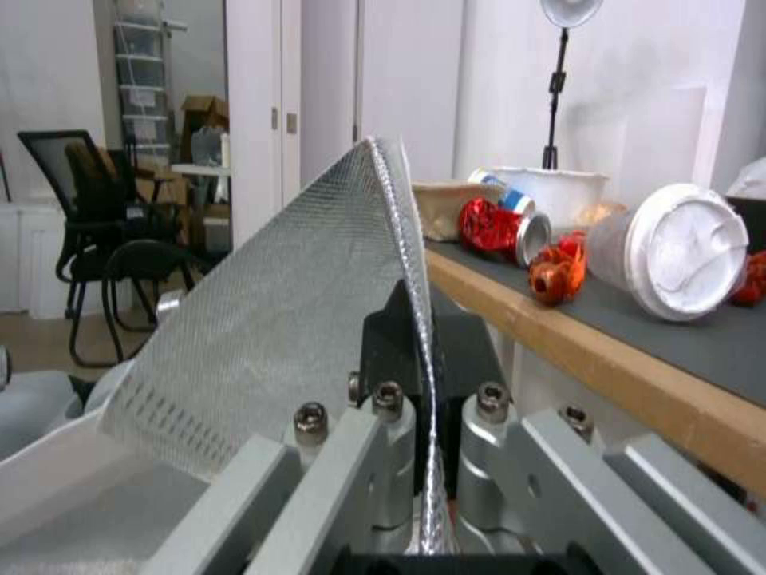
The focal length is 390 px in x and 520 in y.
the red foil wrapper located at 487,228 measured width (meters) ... 0.065
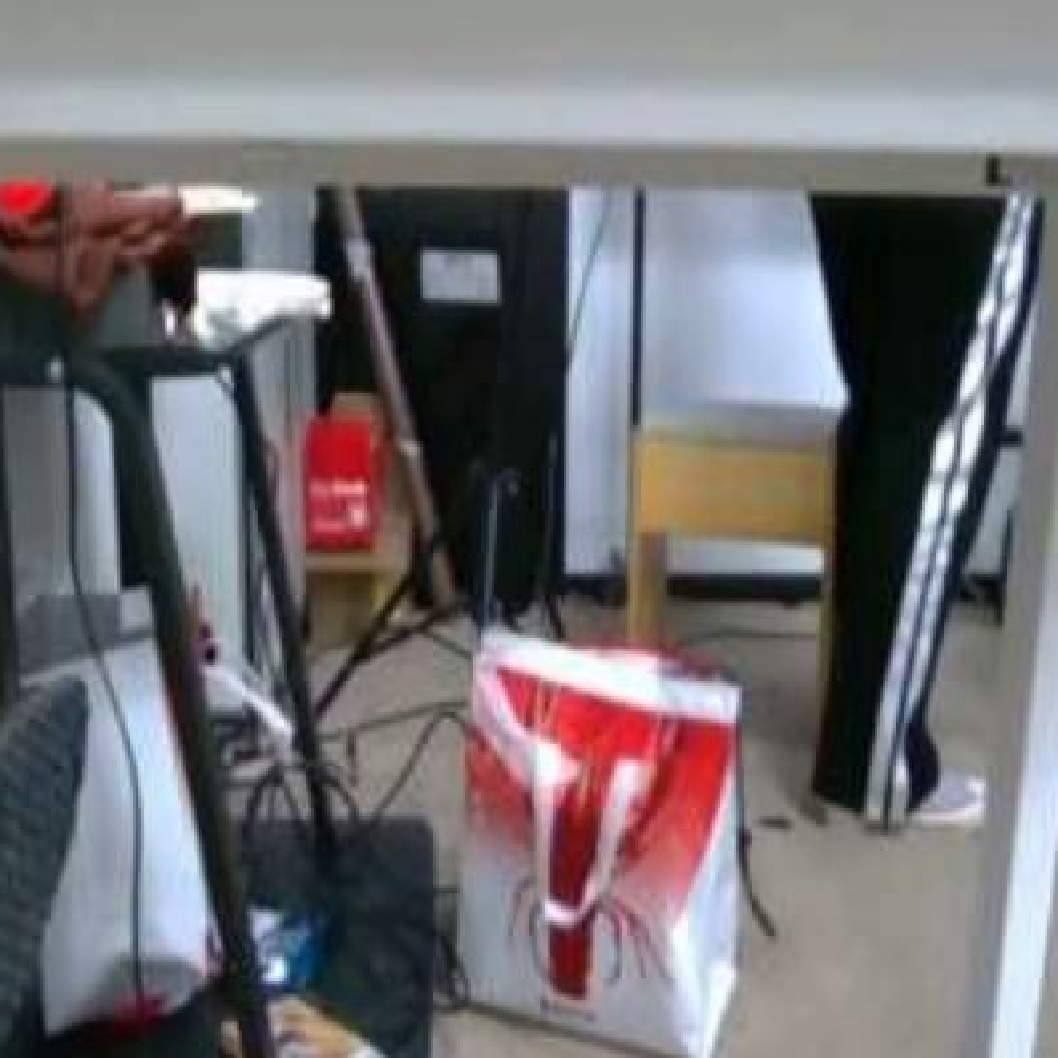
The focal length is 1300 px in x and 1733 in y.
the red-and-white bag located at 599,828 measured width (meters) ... 0.292
